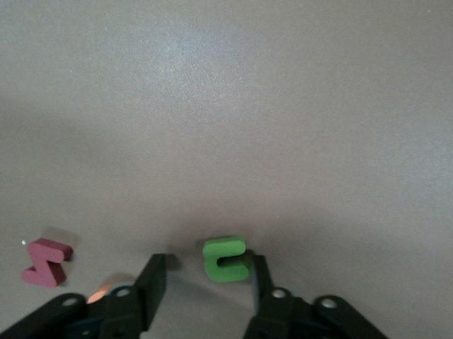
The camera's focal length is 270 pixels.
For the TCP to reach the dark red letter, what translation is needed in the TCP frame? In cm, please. left by 9.4 / up by 0.7 / back by 0.6
